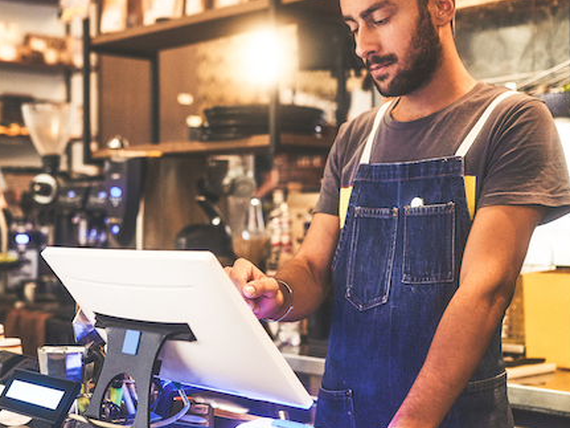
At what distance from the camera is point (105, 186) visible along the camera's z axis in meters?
3.40

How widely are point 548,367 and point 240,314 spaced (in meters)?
1.43

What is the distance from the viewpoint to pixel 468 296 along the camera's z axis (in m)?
1.44

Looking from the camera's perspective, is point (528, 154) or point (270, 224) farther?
point (270, 224)

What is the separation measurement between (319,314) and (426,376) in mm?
1375

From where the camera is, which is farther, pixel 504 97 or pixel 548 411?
pixel 548 411

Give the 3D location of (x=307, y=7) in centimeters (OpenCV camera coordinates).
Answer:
(7, -69, 297)

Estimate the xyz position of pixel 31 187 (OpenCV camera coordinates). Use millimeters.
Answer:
(-1056, -110, 3633)

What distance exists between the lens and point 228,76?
11.9ft

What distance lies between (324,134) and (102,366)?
201 centimetres

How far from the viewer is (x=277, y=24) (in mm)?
2941

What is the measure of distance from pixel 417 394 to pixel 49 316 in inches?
90.1

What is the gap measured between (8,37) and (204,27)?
372 cm

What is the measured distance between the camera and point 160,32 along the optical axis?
3348 mm

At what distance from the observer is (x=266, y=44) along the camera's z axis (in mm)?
3477

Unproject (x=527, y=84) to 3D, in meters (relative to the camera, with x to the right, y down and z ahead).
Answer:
(0.72, -0.39, 2.71)

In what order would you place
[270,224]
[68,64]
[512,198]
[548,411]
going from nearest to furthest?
[512,198] < [548,411] < [270,224] < [68,64]

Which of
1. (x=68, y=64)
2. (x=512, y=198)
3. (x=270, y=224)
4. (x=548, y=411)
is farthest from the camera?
(x=68, y=64)

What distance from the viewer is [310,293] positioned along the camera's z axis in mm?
1724

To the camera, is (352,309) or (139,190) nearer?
(352,309)

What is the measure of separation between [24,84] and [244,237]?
4.24 m

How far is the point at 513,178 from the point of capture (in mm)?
1526

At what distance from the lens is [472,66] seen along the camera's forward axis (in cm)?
283
